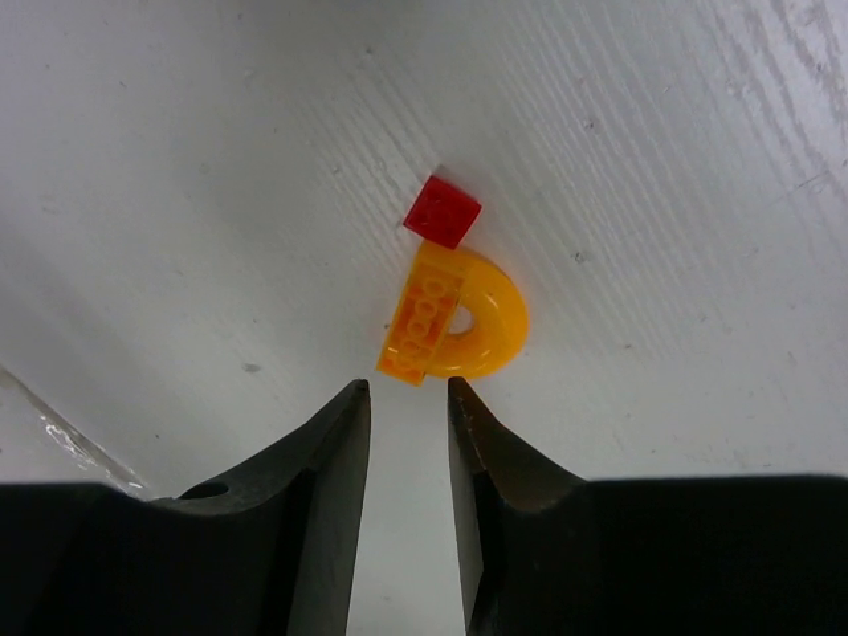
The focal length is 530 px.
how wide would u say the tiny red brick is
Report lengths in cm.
1.6cm
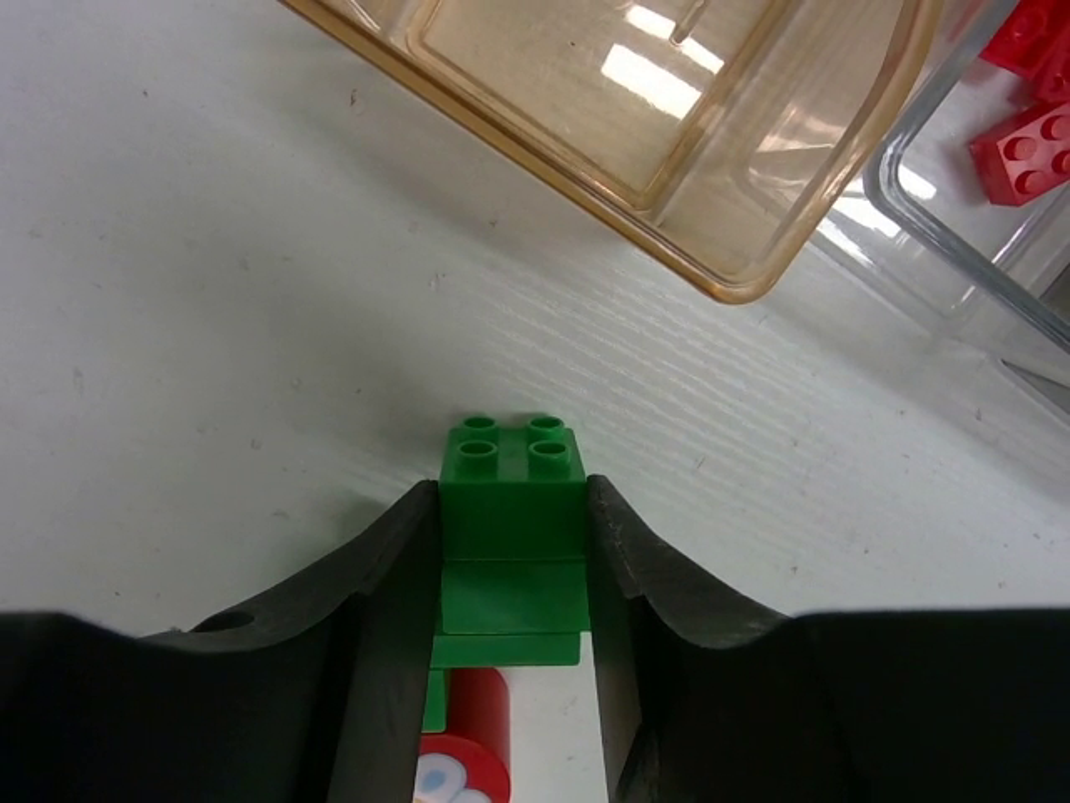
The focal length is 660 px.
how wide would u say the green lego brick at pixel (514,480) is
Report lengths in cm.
3.0cm
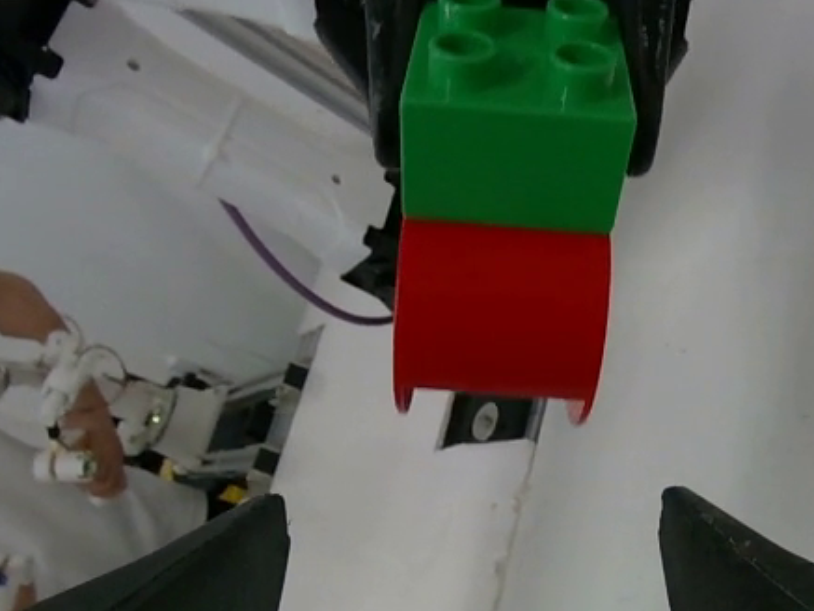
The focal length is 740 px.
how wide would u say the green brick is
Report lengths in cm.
3.2cm
